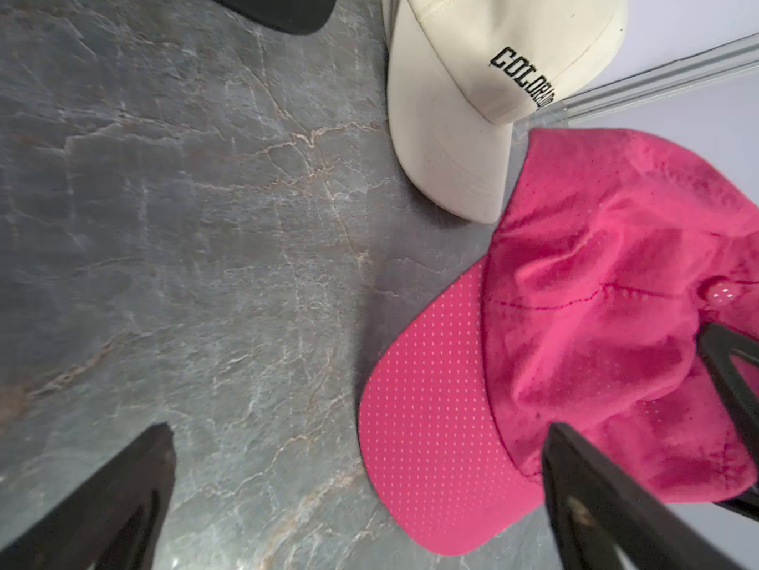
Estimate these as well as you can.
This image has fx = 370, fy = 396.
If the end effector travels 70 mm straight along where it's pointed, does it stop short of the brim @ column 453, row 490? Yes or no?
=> No.
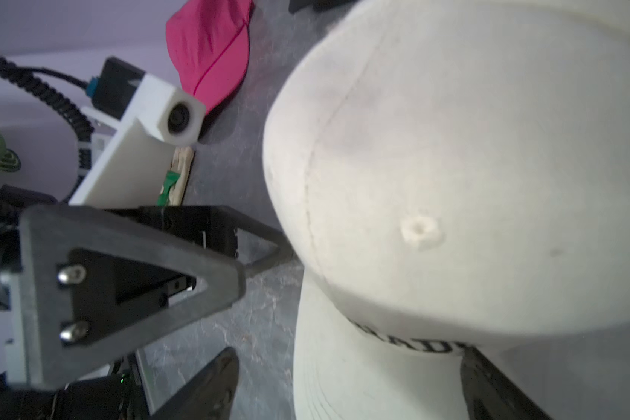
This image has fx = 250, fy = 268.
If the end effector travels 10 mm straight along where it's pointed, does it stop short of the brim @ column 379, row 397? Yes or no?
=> Yes.
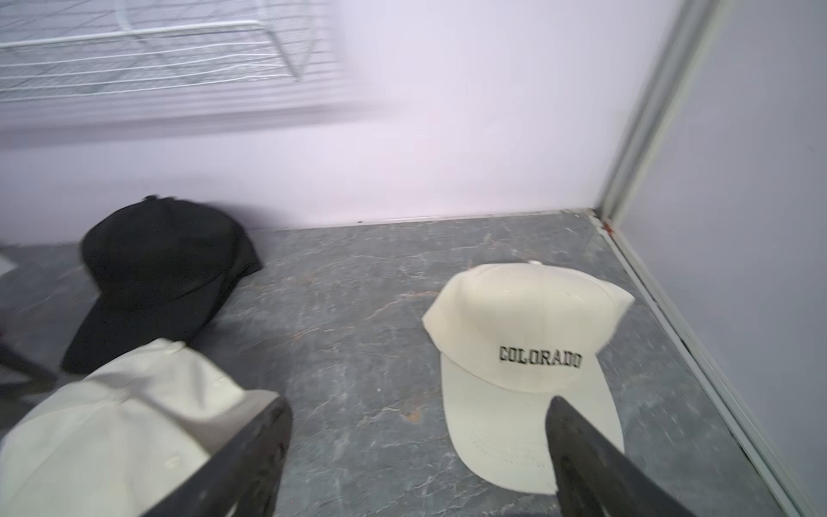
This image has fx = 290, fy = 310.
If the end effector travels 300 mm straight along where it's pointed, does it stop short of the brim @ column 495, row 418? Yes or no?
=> No.
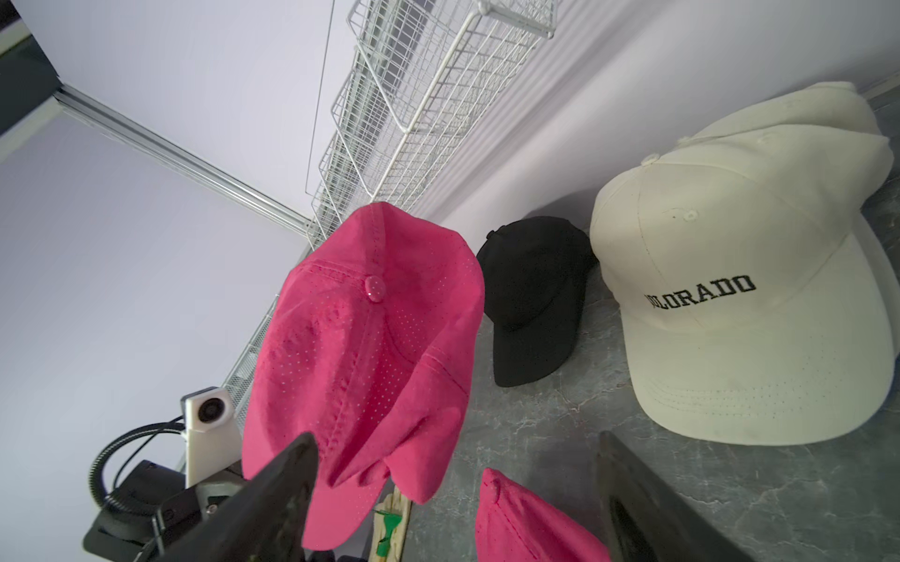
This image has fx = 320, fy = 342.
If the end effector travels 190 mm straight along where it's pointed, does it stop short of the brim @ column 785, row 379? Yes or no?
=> No.
